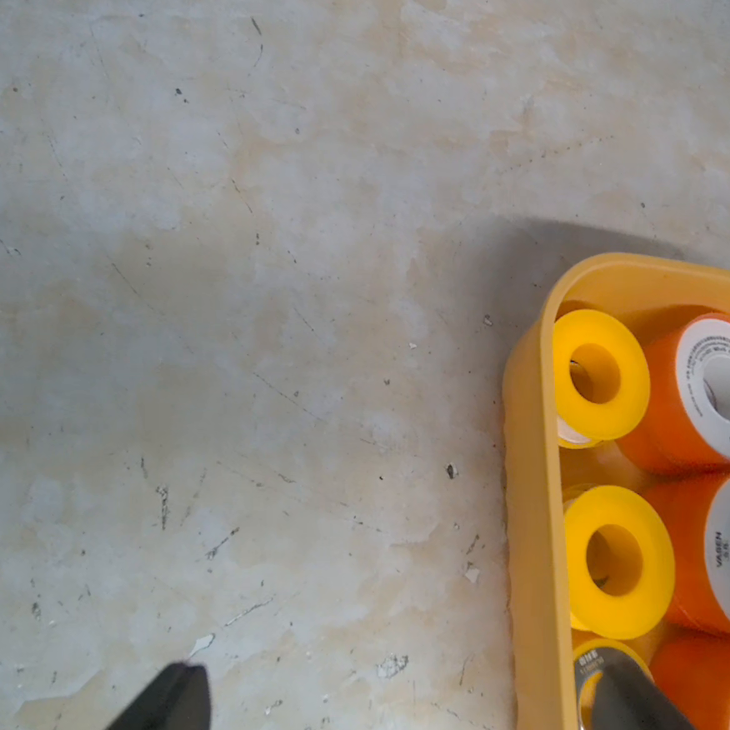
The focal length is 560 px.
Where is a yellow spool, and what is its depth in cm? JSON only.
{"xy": [600, 409], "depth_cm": 25.3}
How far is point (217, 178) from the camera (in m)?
0.28
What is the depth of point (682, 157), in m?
0.38
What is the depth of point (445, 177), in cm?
32.1
